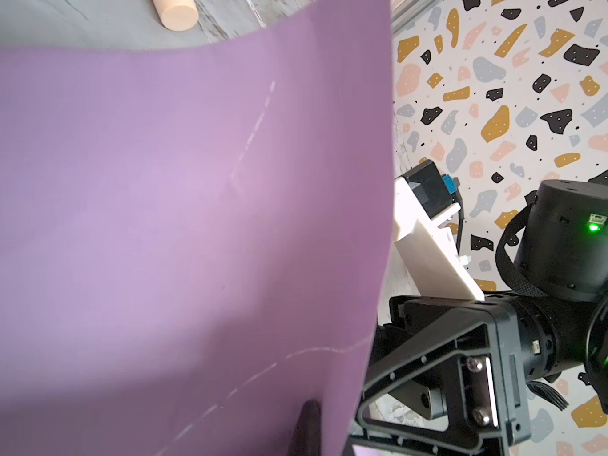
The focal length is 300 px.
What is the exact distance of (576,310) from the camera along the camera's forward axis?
17.6 cm

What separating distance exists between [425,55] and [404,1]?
0.107 m

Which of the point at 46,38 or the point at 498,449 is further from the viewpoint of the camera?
the point at 46,38

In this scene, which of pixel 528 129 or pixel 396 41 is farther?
pixel 396 41

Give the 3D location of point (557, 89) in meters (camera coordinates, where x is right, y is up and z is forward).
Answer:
(0.441, 0.224, 0.507)

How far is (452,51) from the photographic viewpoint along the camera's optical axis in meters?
0.607

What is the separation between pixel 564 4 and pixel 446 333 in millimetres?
666

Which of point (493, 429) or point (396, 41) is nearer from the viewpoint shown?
point (493, 429)

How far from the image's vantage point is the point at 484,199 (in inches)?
22.46

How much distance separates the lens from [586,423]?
0.462 metres

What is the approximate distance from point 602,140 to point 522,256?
1.543 feet

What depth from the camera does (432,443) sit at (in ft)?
0.385

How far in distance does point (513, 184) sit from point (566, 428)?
0.421 m

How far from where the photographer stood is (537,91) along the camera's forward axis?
1.720ft

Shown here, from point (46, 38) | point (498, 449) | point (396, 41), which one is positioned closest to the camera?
point (498, 449)

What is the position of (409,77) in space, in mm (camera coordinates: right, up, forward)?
(232, 302, 658)

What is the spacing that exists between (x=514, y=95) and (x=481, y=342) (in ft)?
1.942

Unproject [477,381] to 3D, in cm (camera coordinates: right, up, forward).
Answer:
(7.7, -6.4, 12.3)

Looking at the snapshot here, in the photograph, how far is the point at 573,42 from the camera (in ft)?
1.630

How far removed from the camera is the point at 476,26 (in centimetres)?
58.2

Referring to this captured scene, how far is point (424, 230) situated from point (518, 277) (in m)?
0.081

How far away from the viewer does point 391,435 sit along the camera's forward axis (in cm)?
12.1

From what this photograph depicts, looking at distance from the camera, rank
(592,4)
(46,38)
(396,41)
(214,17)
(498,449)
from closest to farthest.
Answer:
1. (498,449)
2. (46,38)
3. (214,17)
4. (592,4)
5. (396,41)
